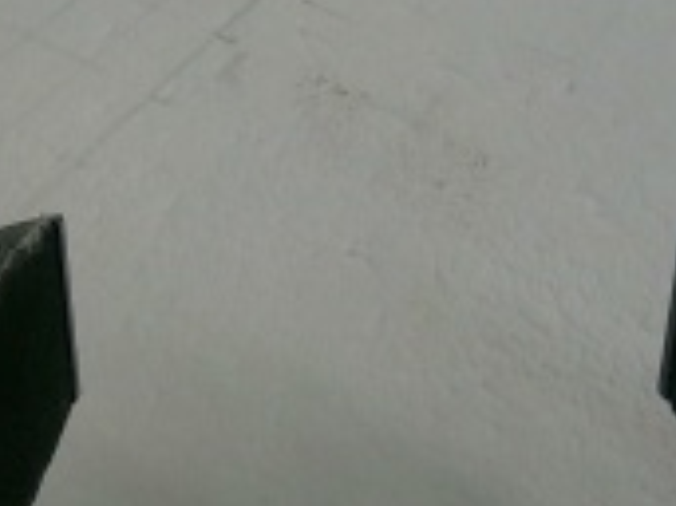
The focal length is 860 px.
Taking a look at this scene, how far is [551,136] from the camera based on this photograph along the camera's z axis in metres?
0.181

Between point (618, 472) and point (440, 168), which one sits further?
point (440, 168)

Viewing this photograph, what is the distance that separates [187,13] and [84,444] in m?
0.111

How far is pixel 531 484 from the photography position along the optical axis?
13.8 centimetres

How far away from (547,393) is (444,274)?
2.9 cm

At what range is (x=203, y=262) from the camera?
0.163 metres

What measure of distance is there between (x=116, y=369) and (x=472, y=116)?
0.091 meters

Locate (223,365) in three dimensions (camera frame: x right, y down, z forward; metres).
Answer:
(-0.020, 0.020, 0.150)

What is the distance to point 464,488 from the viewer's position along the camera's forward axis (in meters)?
0.138

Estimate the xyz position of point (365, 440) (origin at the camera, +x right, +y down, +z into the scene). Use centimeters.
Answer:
(0.4, 3.1, 14.2)

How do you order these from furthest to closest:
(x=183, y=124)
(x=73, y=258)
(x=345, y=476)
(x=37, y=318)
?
(x=183, y=124) → (x=73, y=258) → (x=345, y=476) → (x=37, y=318)

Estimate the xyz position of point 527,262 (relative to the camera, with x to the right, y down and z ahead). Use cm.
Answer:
(3.5, 0.2, 16.3)

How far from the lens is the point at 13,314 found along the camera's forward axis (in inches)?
3.34

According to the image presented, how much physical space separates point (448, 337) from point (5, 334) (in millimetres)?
88

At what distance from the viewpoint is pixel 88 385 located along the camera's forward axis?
148 millimetres

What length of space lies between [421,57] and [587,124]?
0.130 feet

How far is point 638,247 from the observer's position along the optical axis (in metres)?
0.165

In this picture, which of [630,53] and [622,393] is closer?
[622,393]

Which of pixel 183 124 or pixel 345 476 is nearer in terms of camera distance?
pixel 345 476

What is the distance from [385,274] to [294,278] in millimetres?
17

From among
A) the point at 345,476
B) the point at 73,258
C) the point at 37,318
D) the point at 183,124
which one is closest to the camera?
the point at 37,318

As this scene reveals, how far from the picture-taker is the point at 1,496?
0.263ft

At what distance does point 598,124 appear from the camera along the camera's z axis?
183mm
